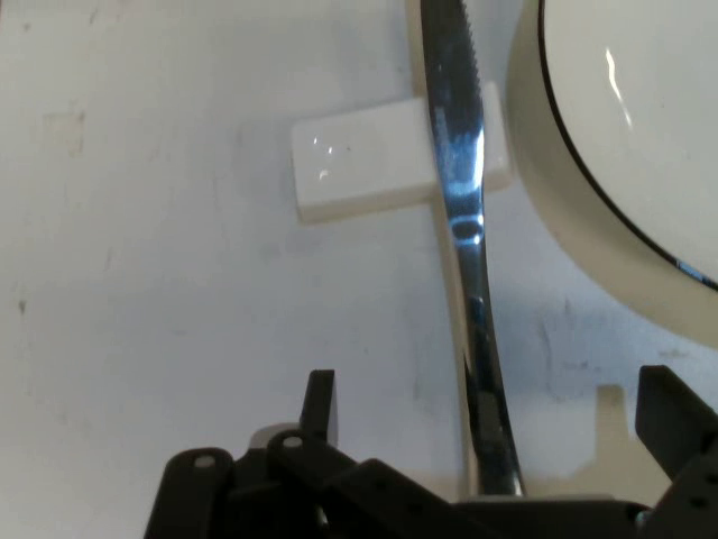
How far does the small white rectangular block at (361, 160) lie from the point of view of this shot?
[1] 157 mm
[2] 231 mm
2
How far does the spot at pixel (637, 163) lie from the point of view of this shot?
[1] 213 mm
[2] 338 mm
1
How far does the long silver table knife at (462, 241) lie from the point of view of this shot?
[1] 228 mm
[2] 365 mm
1
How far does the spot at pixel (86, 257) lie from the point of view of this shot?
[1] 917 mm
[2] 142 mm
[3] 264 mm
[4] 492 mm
3
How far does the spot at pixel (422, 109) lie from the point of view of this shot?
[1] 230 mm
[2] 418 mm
1
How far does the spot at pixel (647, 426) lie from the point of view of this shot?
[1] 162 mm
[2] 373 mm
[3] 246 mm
1
